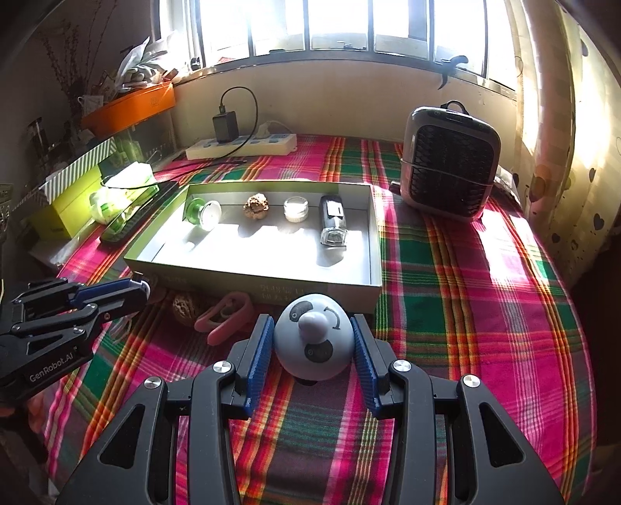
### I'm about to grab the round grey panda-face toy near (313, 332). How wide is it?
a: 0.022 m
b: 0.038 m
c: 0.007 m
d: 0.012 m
b

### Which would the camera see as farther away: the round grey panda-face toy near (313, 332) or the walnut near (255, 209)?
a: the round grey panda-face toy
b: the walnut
b

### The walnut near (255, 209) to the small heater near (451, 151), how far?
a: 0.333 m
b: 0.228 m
b

